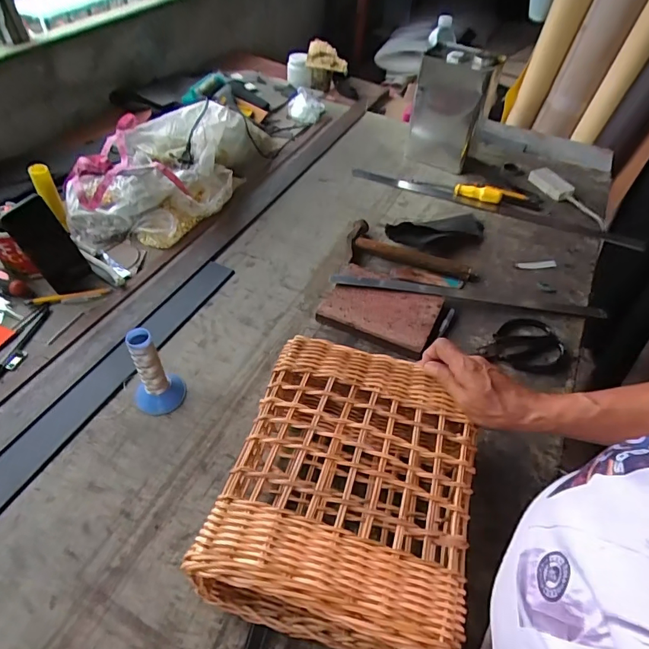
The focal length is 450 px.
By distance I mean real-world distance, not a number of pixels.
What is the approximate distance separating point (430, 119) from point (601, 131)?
0.89 meters

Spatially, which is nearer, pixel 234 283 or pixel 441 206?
pixel 234 283

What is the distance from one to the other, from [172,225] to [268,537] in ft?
2.20

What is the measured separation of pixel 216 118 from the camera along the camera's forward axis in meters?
0.91

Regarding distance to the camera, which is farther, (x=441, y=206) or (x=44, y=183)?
(x=441, y=206)

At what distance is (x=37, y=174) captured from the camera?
0.82 m

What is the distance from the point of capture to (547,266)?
2.947 ft

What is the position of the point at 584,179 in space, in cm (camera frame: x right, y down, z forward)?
(64.3, -35.9, 111.6)

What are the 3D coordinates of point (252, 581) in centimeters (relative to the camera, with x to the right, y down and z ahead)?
(-6.0, 21.5, 37.7)

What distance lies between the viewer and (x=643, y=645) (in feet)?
0.69

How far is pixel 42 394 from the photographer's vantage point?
2.090ft

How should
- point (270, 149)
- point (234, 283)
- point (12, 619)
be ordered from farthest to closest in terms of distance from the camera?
point (270, 149)
point (234, 283)
point (12, 619)

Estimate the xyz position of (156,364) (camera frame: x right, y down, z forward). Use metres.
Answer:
(-0.219, 0.052, 0.588)

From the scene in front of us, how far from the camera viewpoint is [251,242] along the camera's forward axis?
34.98 inches

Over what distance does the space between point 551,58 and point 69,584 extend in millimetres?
2235

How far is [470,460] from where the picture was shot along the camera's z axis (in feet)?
1.55

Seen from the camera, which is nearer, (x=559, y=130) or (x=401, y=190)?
(x=401, y=190)

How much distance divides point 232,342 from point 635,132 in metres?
1.59

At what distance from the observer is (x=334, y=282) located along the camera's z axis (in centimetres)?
79.2

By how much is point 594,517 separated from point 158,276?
73.5 centimetres

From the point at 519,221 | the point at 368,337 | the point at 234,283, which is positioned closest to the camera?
the point at 368,337

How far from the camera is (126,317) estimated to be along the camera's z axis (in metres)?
0.73

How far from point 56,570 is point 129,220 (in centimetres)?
62.3
